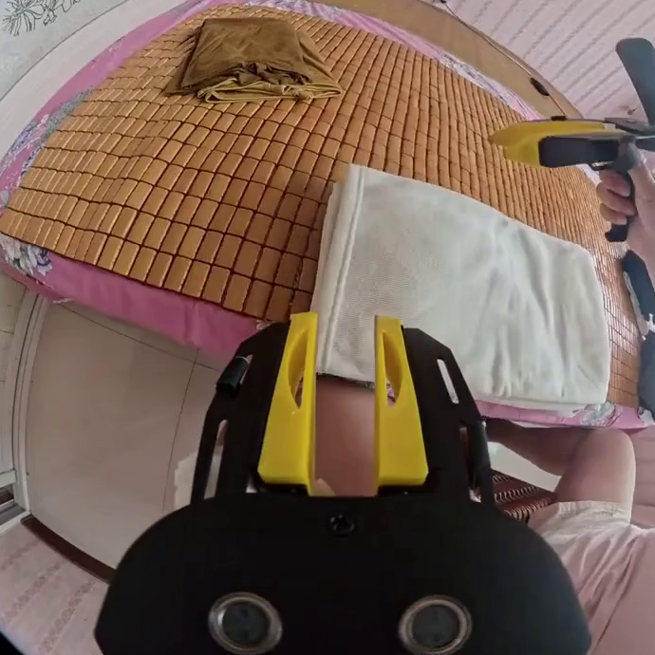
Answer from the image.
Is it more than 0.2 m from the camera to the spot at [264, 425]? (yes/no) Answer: no
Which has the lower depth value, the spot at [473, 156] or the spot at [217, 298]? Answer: the spot at [217, 298]
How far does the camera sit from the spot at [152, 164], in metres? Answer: 0.282 m
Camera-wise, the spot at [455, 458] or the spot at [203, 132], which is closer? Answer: the spot at [455, 458]
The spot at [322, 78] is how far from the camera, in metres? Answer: 0.343 m
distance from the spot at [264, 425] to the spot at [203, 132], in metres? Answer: 0.418 m
